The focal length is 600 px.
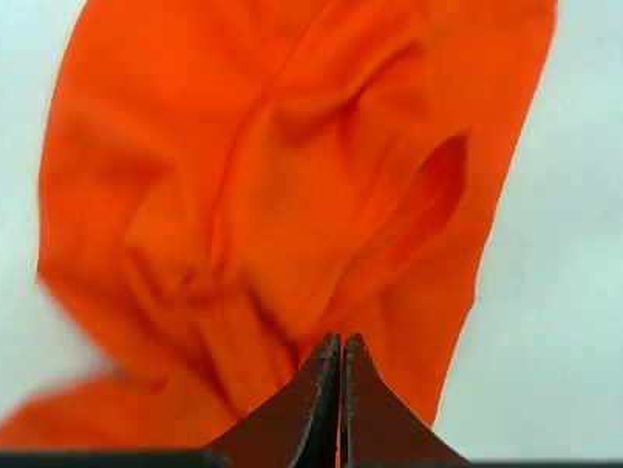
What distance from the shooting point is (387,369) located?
0.974ft

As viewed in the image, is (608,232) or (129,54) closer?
(129,54)

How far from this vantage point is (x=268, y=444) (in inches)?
3.36

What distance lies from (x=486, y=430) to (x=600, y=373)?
0.263 ft

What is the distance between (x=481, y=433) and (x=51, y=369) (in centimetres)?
21.6

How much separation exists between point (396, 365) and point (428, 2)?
0.590ft

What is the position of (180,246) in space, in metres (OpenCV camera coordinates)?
(-0.053, 0.006, 0.253)

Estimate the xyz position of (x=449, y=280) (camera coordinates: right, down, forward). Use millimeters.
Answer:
(71, 24, 306)

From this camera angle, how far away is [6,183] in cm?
27.4

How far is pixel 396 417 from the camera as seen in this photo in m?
0.096

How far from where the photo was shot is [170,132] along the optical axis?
0.877 ft

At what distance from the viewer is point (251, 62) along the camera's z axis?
286 millimetres

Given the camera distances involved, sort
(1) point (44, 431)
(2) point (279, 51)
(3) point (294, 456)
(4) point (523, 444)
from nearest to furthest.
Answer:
(3) point (294, 456), (1) point (44, 431), (2) point (279, 51), (4) point (523, 444)

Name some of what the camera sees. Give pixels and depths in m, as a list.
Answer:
- fabric (282, 147): 0.272 m

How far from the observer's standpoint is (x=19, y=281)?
272mm

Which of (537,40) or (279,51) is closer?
(279,51)

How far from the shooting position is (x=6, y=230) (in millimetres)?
273

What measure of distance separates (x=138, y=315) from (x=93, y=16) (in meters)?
0.131
